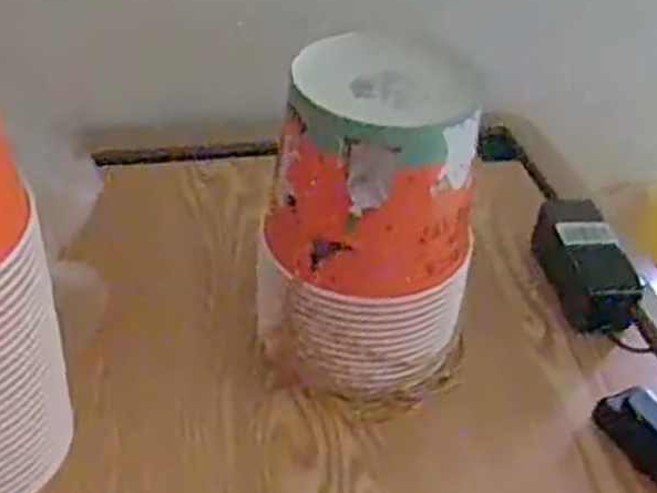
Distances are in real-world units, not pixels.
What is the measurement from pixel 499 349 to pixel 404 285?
5.75 inches

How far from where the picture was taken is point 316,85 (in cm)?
58.1

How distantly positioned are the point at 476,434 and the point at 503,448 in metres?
0.022

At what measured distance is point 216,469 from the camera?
0.608 meters

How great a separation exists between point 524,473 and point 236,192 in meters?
0.403

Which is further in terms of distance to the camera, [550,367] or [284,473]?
[550,367]

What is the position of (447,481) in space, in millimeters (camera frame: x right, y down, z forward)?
(85, 168, 615)

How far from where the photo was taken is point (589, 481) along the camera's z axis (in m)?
0.628

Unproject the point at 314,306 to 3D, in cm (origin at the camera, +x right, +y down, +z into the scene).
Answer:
(-1.0, 4.4, 63.2)

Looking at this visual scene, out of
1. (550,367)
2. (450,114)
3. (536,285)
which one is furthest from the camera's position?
(536,285)

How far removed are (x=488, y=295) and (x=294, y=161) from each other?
25.7cm

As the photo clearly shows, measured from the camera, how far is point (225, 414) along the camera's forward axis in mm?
643

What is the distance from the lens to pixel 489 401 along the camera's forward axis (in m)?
0.670

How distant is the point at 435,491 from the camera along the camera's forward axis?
608 millimetres

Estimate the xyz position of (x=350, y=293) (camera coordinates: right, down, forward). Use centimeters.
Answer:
(1.6, 3.3, 61.8)

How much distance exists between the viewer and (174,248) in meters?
0.794

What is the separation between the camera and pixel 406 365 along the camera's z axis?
0.656m

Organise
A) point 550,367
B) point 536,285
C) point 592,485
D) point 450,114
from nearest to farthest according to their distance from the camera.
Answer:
point 450,114
point 592,485
point 550,367
point 536,285

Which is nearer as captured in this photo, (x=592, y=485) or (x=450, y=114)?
(x=450, y=114)

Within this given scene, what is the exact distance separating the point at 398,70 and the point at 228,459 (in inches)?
11.71

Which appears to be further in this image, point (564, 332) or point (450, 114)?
point (564, 332)

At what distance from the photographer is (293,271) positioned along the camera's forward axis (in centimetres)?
62.5

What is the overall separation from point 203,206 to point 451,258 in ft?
0.998
